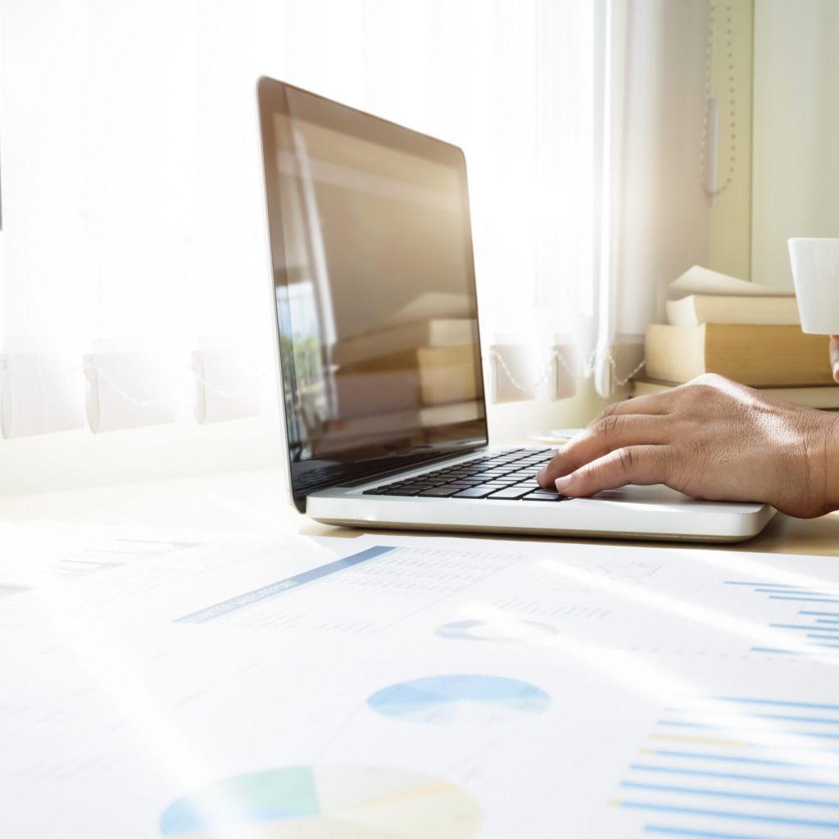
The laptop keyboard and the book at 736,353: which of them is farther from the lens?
the book
